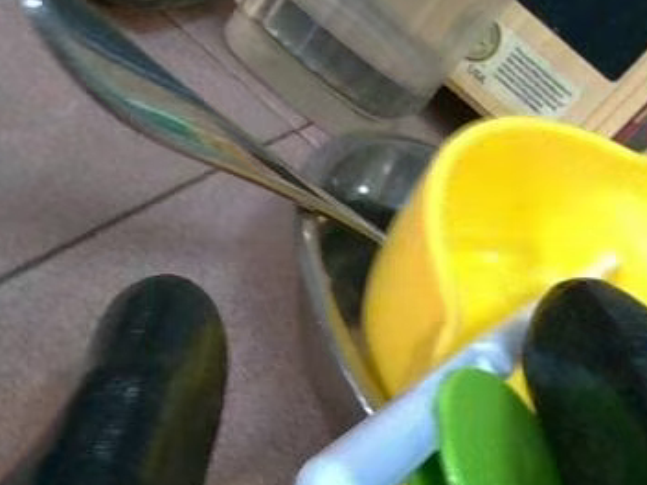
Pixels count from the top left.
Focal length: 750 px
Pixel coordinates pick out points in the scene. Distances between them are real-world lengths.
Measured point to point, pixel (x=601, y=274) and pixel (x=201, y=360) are 132 mm apart.
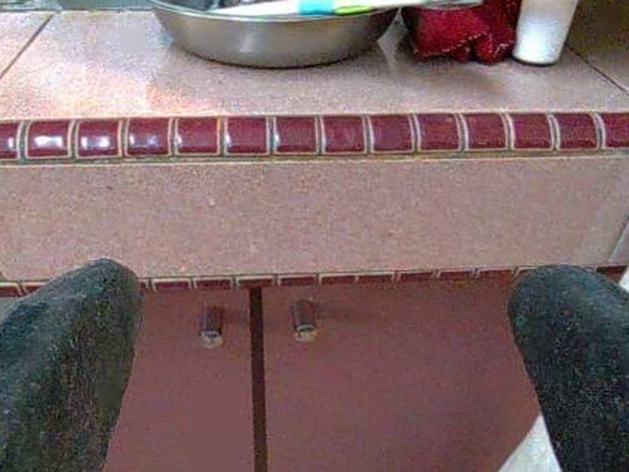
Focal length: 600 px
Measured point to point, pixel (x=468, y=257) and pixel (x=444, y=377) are 153 mm apart.
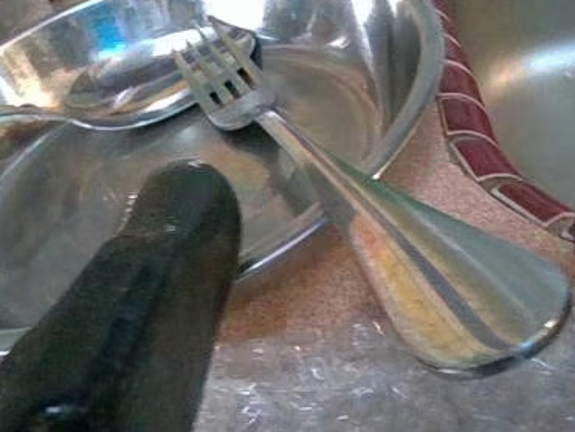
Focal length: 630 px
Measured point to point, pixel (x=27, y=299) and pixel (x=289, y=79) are 98 mm apart.
